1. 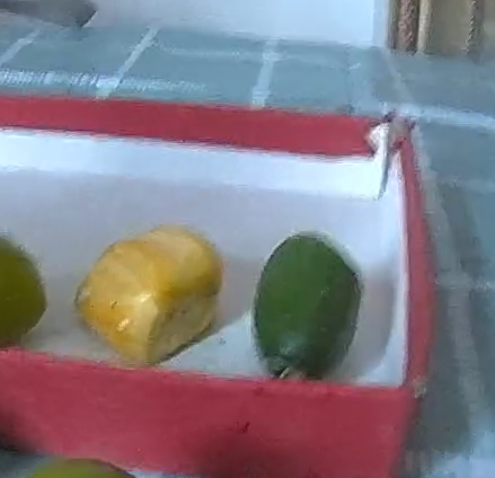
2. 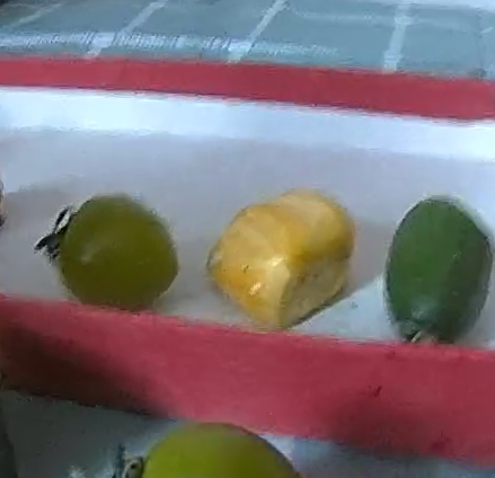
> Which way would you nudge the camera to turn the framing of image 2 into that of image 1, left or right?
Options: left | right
right
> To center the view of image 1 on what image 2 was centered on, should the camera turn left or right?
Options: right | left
left
